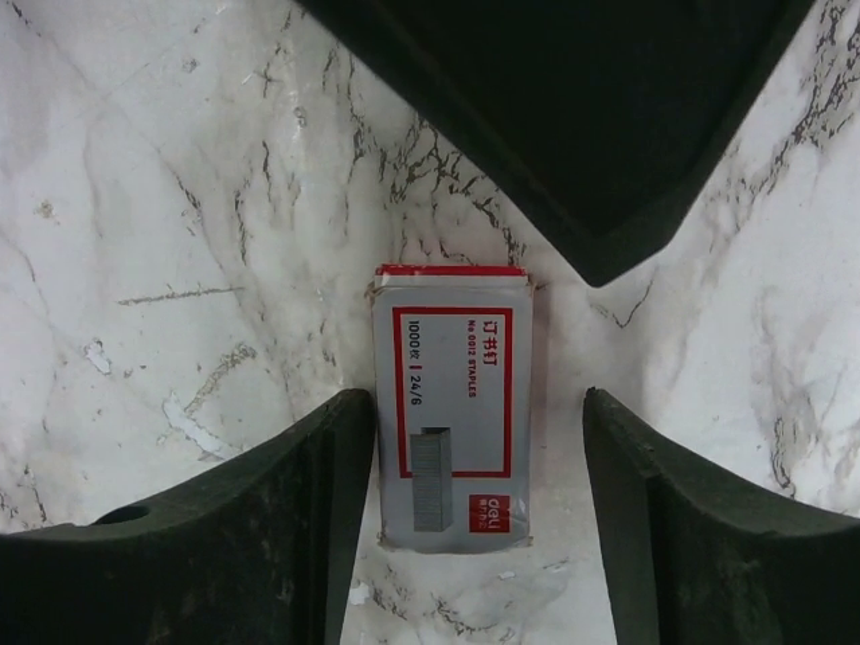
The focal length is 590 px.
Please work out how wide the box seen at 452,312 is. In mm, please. 35
